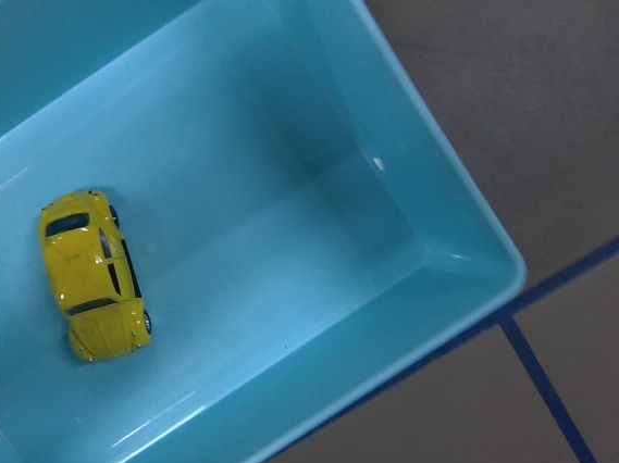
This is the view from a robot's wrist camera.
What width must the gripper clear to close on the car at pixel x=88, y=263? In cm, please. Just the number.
4.8
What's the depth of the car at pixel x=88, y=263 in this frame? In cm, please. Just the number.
29.1
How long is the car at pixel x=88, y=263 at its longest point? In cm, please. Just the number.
10.6
